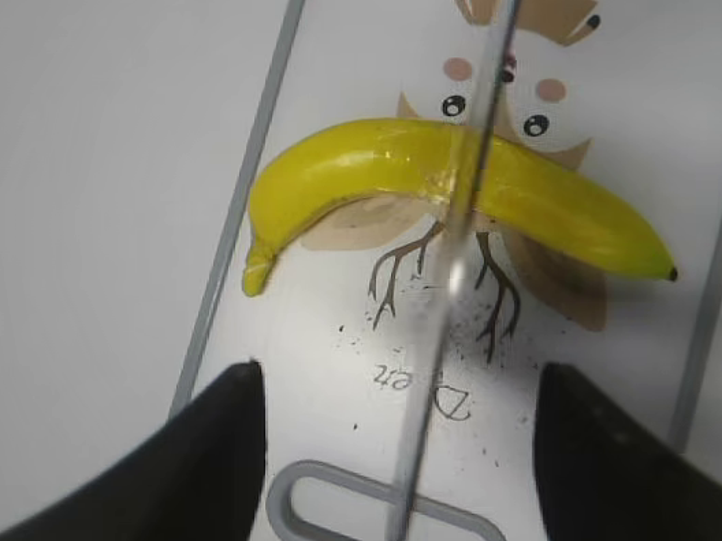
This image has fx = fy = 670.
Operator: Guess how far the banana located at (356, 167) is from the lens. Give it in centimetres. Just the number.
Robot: 27.8
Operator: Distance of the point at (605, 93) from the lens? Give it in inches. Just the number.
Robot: 11.5
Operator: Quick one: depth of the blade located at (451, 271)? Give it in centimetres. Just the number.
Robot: 30.2
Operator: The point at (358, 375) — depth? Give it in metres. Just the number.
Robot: 0.310
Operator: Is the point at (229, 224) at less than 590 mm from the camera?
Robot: yep
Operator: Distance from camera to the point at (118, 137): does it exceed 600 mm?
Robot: nope
